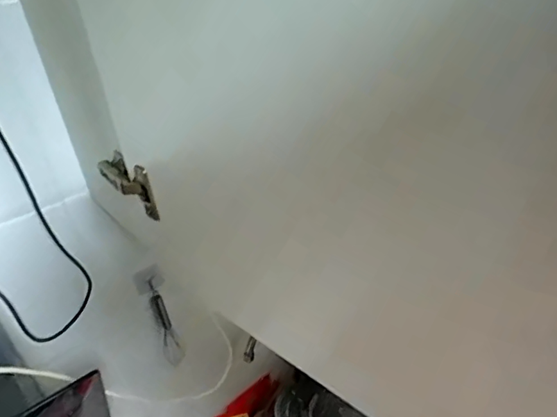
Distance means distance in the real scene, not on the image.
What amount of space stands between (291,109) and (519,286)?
0.34m

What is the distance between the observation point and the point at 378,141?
466 millimetres

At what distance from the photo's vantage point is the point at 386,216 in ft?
1.86

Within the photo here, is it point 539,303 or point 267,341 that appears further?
point 267,341

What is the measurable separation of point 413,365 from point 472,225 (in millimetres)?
268

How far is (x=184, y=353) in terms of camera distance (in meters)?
1.05

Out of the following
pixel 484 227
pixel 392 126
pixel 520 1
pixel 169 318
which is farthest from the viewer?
pixel 169 318

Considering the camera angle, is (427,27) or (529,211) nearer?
(427,27)

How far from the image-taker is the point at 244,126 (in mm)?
527

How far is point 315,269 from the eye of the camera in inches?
26.65

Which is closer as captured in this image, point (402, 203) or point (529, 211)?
point (529, 211)

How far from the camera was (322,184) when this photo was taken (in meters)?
0.57

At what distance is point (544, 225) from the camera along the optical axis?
48.1 centimetres

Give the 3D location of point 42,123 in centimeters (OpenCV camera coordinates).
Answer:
(-34.2, -12.2, 71.8)

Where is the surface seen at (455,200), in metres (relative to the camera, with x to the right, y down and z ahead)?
(0.184, -0.008, 0.491)

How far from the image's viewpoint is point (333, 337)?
0.72 meters

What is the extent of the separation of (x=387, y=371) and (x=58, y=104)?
24.95 inches

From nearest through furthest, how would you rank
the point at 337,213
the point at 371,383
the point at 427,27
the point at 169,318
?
1. the point at 427,27
2. the point at 337,213
3. the point at 371,383
4. the point at 169,318

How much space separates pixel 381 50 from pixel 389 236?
0.29 m

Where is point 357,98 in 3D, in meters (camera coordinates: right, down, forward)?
(0.069, -0.095, 0.417)

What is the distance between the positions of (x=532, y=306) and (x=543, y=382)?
0.12 m

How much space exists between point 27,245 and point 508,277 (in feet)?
2.34

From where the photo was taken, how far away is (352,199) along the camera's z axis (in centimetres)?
56.7
